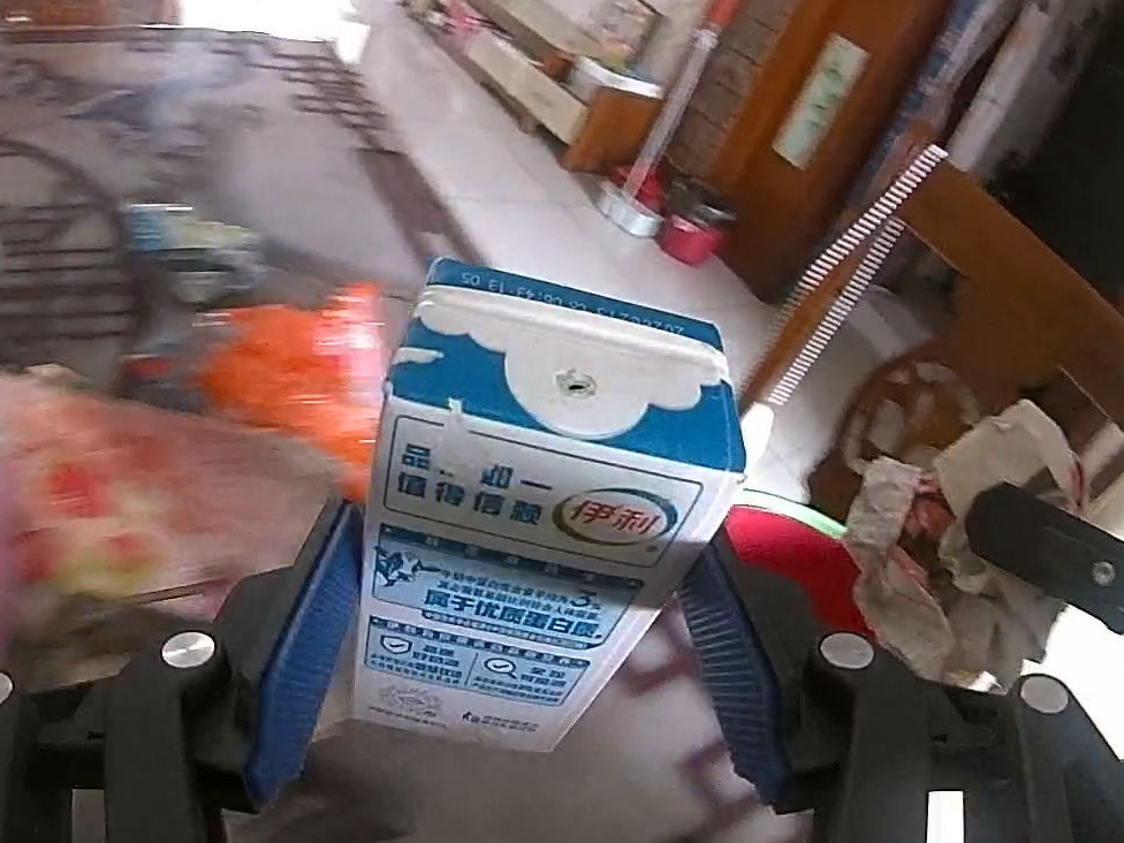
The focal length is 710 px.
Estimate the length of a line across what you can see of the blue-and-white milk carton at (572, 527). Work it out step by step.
Real span ≈ 4.7 cm
Opposite edges: (372, 481), (695, 555)
Span in the image = √((695 - 372)² + (555 - 481)²) = 331 px
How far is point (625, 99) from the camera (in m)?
2.554
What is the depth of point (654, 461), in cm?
8.7
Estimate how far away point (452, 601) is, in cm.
10.9
